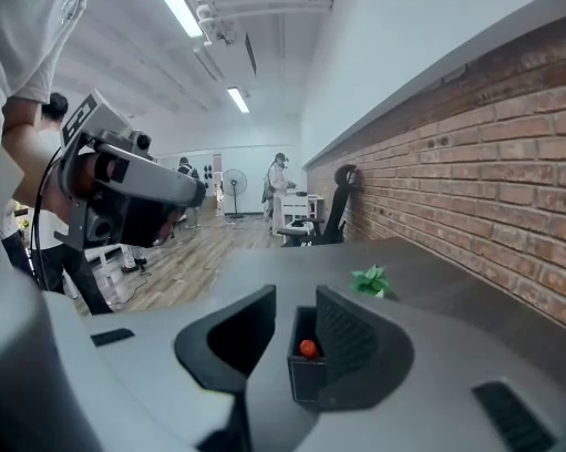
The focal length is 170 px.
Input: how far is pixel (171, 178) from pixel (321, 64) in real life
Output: 2.30 m
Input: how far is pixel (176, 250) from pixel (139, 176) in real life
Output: 2.98 m
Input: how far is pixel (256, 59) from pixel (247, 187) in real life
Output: 3.17 m
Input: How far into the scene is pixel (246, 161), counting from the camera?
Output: 4.39 m
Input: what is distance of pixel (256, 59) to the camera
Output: 1.95 m
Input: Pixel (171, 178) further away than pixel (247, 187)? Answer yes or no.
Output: no
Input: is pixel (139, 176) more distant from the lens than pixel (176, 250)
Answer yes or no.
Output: no
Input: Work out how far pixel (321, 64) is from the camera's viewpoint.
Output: 1.40 m
